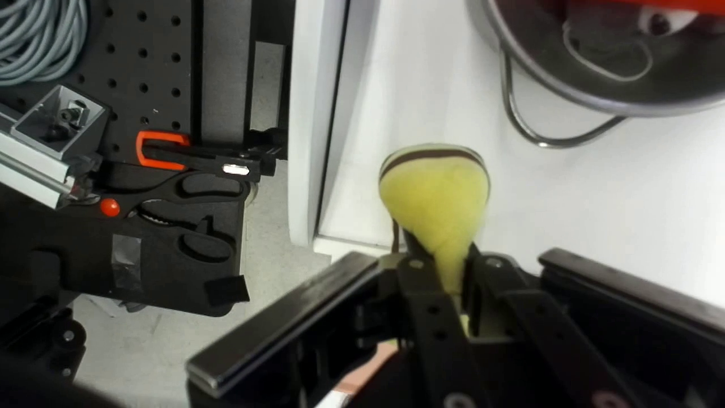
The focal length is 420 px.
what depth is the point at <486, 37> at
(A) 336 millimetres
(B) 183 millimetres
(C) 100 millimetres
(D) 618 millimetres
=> (B)
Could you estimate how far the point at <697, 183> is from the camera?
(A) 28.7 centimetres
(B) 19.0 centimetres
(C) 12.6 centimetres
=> (B)
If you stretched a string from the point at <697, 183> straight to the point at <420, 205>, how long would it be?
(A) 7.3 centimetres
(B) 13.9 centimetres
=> (B)
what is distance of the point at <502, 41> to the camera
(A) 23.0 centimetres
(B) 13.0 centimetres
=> (B)
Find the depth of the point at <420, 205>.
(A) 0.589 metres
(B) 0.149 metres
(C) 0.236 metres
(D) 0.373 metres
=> (B)
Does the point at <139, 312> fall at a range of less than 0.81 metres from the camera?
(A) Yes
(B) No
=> (B)
